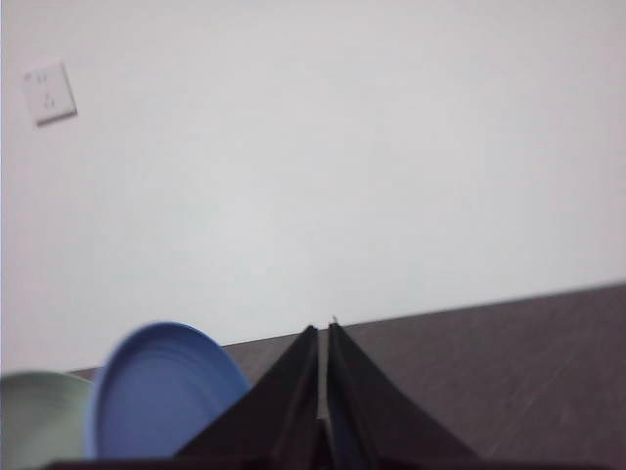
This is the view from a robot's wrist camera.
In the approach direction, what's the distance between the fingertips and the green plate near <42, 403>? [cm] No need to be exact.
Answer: 22cm more.
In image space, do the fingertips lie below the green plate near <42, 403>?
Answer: No.
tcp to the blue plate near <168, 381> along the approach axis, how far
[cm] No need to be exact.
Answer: 19cm along the approach axis.
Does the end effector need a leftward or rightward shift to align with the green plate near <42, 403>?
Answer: Left, judging by the image.
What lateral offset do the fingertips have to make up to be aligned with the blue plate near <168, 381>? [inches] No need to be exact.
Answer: Estimate: 5in to the left.
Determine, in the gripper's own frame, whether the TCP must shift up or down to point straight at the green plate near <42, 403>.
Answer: Go down.
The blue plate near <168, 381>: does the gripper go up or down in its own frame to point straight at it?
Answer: It's down.
